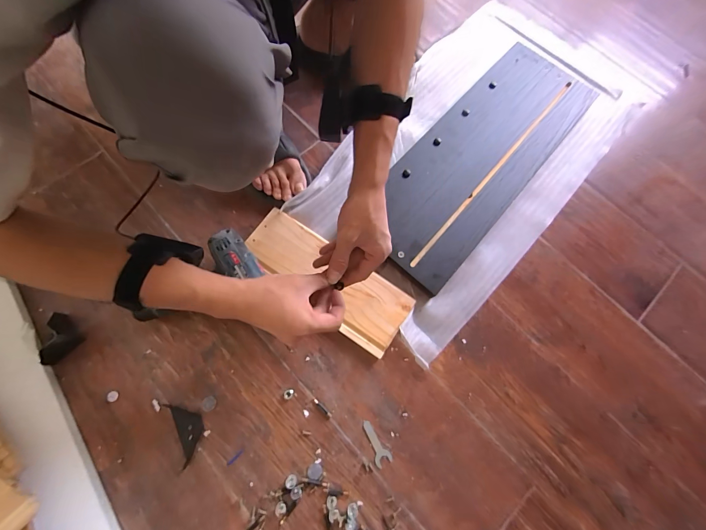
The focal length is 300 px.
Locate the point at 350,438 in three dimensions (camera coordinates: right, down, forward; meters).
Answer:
(-0.004, 0.262, 0.451)

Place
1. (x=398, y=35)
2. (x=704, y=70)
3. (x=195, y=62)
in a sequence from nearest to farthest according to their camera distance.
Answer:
(x=195, y=62)
(x=398, y=35)
(x=704, y=70)

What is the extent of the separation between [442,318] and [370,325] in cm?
12.5

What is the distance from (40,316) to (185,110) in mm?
520

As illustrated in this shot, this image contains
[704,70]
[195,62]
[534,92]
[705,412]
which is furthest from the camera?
[704,70]

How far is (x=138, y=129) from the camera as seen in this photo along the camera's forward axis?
0.176 metres

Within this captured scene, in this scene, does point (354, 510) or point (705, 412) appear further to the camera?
point (705, 412)

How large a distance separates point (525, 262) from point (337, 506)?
498mm

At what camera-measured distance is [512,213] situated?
56.7cm

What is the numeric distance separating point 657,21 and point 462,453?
1.063m

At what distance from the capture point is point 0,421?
0.380 metres

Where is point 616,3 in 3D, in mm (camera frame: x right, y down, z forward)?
(657, -652, 745)

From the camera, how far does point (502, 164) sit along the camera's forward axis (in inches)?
22.09

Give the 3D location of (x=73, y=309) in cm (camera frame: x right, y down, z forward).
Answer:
(-45.3, 7.1, 48.3)

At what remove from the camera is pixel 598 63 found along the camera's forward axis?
681 mm

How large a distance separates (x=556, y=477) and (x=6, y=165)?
2.354 feet

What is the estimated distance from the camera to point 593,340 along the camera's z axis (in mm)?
499

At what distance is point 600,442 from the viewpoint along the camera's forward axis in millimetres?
459

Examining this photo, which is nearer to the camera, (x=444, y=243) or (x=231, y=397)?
(x=231, y=397)

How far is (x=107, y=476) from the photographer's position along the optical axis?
419 millimetres

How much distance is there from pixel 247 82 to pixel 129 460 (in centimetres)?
52.7

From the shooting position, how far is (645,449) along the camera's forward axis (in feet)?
1.495

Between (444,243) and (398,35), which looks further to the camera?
(444,243)
